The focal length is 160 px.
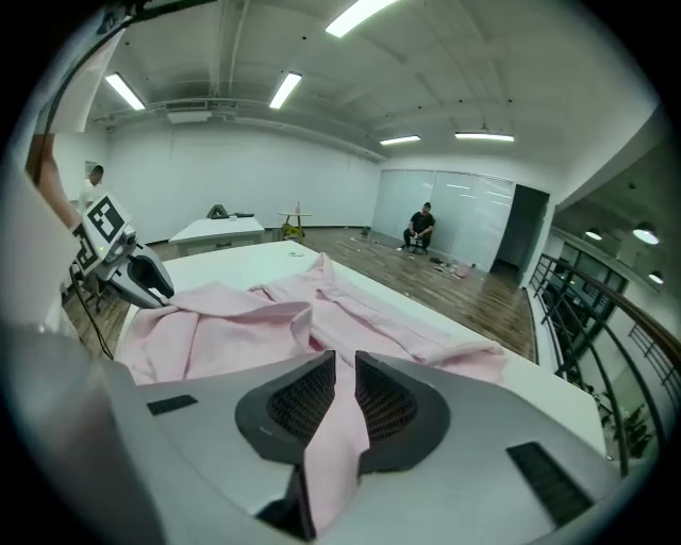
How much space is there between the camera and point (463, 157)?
319.4 cm

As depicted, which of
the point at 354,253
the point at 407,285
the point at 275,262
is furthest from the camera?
the point at 354,253

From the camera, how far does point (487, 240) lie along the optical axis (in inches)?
130.36

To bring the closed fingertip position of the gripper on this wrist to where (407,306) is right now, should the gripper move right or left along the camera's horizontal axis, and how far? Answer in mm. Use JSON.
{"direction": "right", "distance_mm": 174}

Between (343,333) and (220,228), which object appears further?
(220,228)

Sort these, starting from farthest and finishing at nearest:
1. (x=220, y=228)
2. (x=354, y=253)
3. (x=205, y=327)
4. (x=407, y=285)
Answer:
(x=354, y=253) > (x=407, y=285) > (x=220, y=228) > (x=205, y=327)

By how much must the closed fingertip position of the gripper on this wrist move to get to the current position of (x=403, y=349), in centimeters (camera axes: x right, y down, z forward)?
(11.3, 8.0, 15.1)

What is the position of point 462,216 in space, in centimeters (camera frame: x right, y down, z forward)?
(328.8, -160.8, 369.8)

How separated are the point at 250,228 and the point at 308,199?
3.970 m

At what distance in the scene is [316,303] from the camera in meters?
0.333

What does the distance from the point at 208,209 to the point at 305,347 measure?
4.611 metres

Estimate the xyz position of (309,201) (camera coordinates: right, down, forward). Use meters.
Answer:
(-1.052, -2.223, 4.568)

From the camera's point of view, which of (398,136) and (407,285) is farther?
(398,136)

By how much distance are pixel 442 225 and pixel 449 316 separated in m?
3.492

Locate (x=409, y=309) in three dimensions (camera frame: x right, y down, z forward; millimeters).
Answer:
(168, 89, 388)

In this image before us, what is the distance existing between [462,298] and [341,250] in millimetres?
2490

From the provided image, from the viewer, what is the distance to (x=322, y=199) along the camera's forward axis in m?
4.805

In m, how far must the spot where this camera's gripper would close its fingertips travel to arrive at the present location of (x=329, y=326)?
0.184

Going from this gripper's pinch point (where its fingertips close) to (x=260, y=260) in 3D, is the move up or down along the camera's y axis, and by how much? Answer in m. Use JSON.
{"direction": "up", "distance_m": 0.107}

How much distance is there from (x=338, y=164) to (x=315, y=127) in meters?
1.452

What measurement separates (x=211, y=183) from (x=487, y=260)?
722.0cm

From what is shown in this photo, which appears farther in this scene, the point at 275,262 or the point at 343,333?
the point at 275,262

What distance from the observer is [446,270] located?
3342mm

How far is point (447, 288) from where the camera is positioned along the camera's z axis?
96.61 inches

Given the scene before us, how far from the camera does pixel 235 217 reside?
1297 mm

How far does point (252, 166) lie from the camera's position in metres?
3.286

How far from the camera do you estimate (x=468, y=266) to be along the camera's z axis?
3.729 metres
